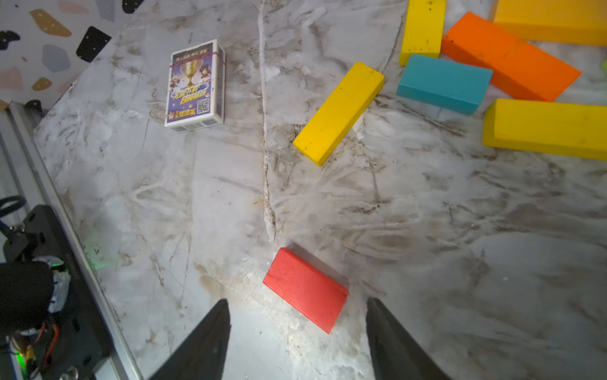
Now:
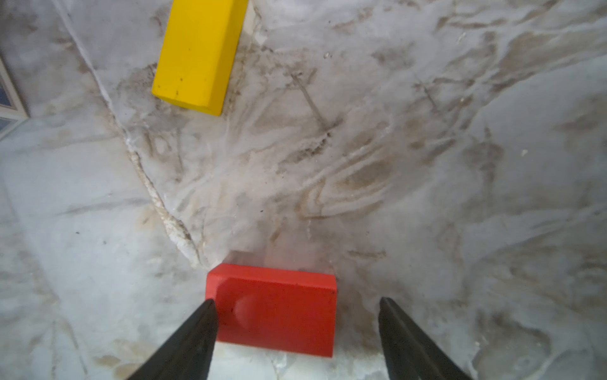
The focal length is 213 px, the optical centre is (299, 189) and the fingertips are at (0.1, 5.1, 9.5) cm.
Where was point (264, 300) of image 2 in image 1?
[302, 280]
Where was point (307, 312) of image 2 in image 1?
[326, 298]
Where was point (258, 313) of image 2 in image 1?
[296, 285]
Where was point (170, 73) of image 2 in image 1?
[306, 136]
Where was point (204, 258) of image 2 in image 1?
[277, 239]
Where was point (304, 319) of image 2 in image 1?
[322, 301]
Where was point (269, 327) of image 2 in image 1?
[299, 296]
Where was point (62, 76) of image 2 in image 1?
[248, 110]
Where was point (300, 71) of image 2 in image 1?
[375, 163]
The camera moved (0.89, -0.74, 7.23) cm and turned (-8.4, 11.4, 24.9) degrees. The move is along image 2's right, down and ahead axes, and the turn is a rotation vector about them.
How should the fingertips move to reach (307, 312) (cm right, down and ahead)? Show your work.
Match in image 1: (326, 298)
Lens distortion: small
Corrected for the turn = (326, 298) rotated by (8.4, -11.4, -24.9) degrees = (318, 249)
Shift in y = 249 - 312 = -63 px
Pixels from centre = 249 - 189 = 60 px
Depth = (focal length * move down - pixels from centre * move ahead) / shift = (213 * (-0.74) - 60 * 7.23) / (-63) = (-157.62 - 433.8) / (-63) = -591.42 / (-63) = 9.4 cm
Right of the camera: about 0.4 cm
Down from the camera: about 5.1 cm
Offset = (right, down, depth) - fingertips = (0.4, 5.1, 9.4) - (0.1, 5.1, 9.5) = (0.3, 0.0, -0.1) cm
Between the fingers? yes
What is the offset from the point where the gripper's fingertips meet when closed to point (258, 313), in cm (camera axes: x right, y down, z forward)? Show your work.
Match in image 1: (296, 285)
Lens distortion: small
Corrected for the turn = (296, 285) rotated by (8.4, -11.4, -24.9) degrees = (288, 252)
Shift in y = 252 - 313 = -61 px
Pixels from centre = 252 - 189 = 63 px
Depth = (focal length * move down - pixels from centre * move ahead) / shift = (213 * (-0.74) - 63 * 7.23) / (-61) = (-157.62 - 455.49) / (-61) = -613.11 / (-61) = 10.1 cm
Right of the camera: about -1.9 cm
Down from the camera: about 5.6 cm
Offset = (right, down, depth) - fingertips = (-1.9, 5.6, 10.1) - (0.1, 5.1, 9.5) = (-2.0, 0.5, 0.6) cm
Between the fingers? yes
